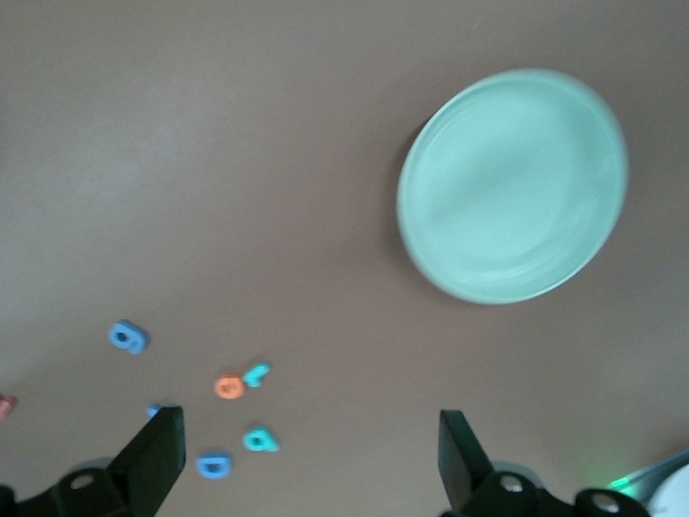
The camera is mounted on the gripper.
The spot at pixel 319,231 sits 40.3 cm from the camera.
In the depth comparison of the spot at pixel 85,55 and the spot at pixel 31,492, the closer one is the spot at pixel 85,55.
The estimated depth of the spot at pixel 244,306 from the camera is 42.1 cm.
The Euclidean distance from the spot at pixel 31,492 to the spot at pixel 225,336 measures 29.4 cm.
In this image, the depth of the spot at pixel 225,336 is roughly 43.0 cm.
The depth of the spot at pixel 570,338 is 45.3 cm.
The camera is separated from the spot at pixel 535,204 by 40.2 cm.
